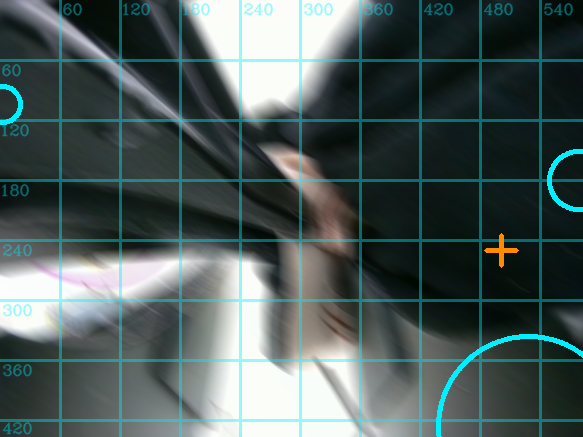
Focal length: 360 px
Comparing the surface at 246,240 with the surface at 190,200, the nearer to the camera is the surface at 190,200.
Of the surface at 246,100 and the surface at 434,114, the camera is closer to the surface at 434,114.
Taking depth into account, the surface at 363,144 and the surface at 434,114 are 2.5 cm apart.
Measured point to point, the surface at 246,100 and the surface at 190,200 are 14.1 cm apart.
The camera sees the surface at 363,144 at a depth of 9.6 cm.
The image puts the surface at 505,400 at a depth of 4.5 cm.
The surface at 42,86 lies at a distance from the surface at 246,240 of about 6.5 cm.
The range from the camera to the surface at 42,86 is 3.9 cm.
